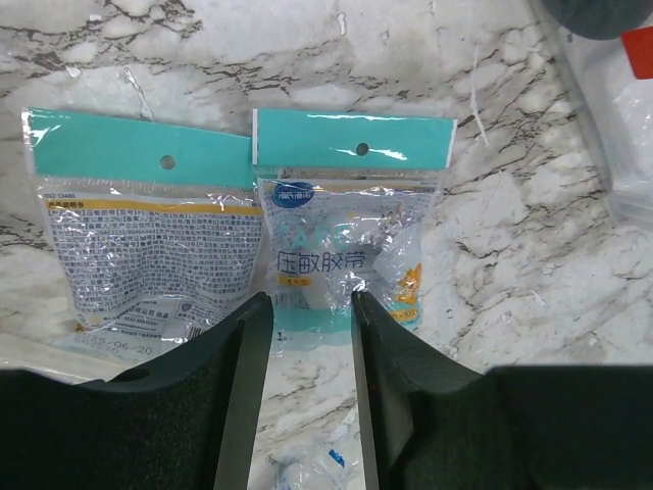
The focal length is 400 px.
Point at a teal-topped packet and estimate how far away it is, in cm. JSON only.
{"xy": [350, 183], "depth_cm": 15.2}
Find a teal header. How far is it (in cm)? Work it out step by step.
Location: (76, 145)
Edges: (138, 180), (142, 122)
Apparent size = sqrt((142 - 138)^2 + (180 - 122)^2) = 58 px
Physical size ≈ 1.8 cm
Distance = focal length * physical size / apparent size = 400 * 1.8 / 58 = 12.4 cm
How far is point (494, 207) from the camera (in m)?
0.188
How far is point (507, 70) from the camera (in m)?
0.165
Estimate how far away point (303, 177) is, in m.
0.148
